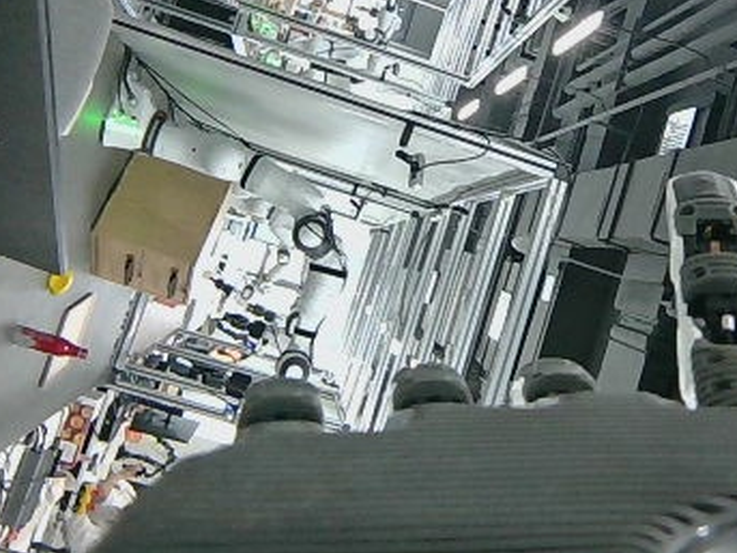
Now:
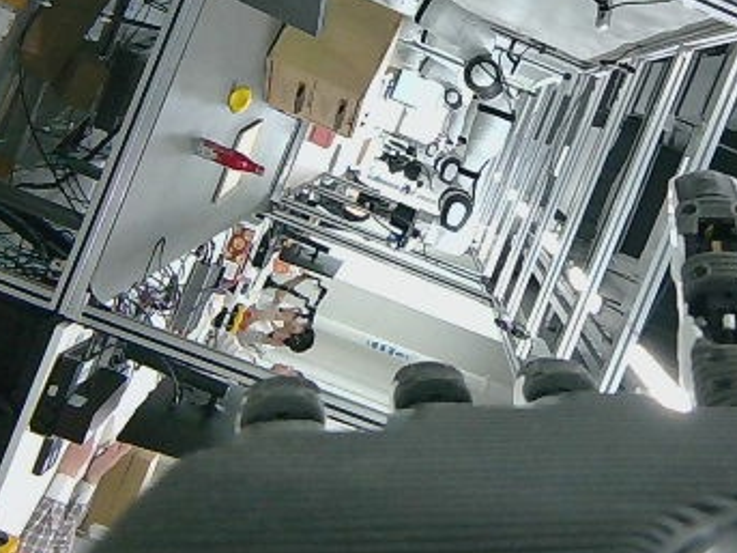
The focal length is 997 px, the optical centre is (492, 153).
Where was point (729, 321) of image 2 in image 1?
on the gripper
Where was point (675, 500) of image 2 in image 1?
on the gripper
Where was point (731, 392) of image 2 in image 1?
on the gripper
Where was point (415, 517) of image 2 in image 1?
on the gripper
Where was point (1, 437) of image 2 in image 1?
out of view
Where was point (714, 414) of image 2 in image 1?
on the gripper
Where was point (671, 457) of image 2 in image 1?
on the gripper
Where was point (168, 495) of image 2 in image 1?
on the gripper
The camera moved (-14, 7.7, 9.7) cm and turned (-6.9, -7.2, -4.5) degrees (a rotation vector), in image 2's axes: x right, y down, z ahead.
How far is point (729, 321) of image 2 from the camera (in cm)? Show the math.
In image 1: it moves with the camera, so can't triangulate
Estimated depth: about 19.1 cm
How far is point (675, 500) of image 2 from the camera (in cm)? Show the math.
In image 1: it moves with the camera, so can't triangulate
Estimated depth: about 9.5 cm
